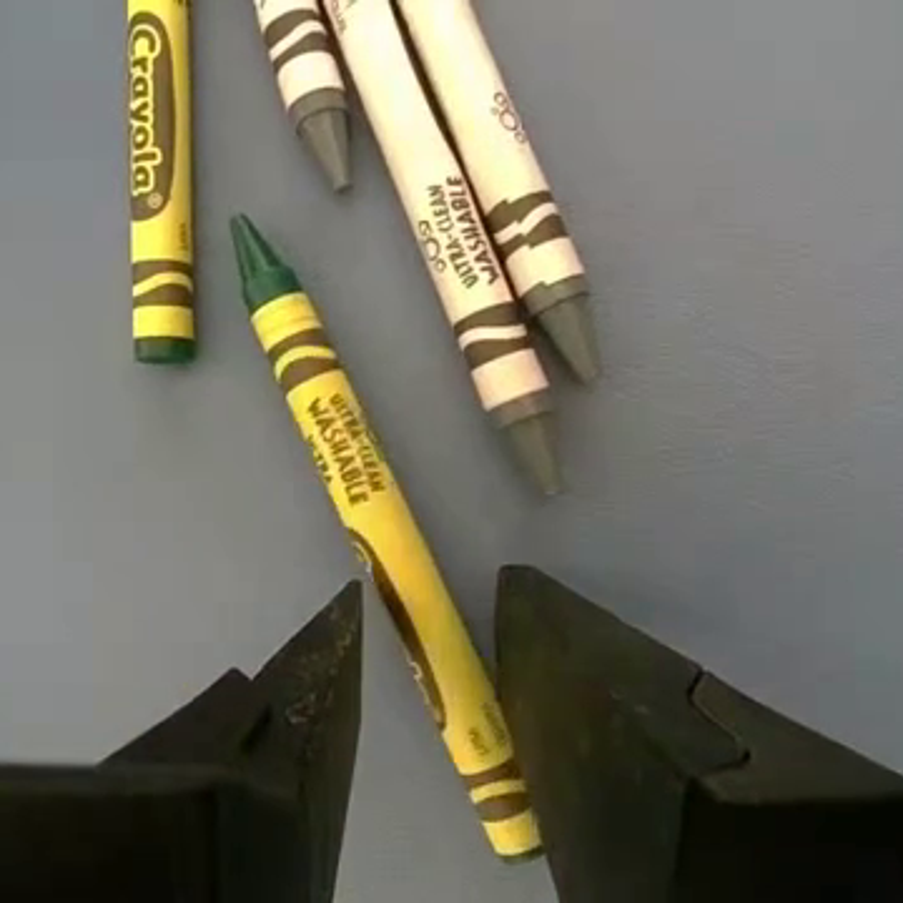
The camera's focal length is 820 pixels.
The true length of the green crayon at pixel (372, 533), not its pixel size, is 9.6 cm.
